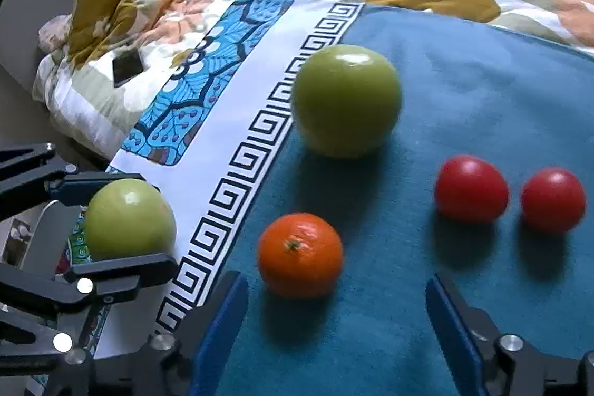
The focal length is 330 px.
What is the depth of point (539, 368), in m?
0.060
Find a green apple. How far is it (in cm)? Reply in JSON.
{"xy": [347, 90], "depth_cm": 13.3}
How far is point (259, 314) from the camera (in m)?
0.142
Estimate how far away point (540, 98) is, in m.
0.165
